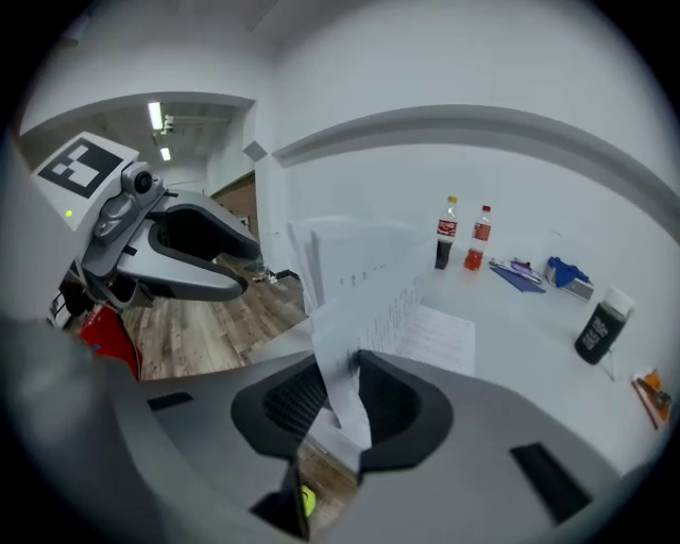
* **pixel (235, 265) camera depth:** 2.43 m
* **measured depth of pixel (225, 177):** 2.73 m
* **measured distance pixel (248, 241) to pixel (235, 265):** 2.86 m
* **pixel (248, 241) depth from viewpoint:** 0.14 m
* **pixel (287, 147) distance from viewpoint:** 1.27 m
* **far object pixel (291, 301) vs pixel (225, 162):** pixel (225, 162)
* **pixel (219, 310) depth from viewpoint:** 1.40 m
* **line length pixel (291, 301) to pixel (225, 162):** 3.38 m
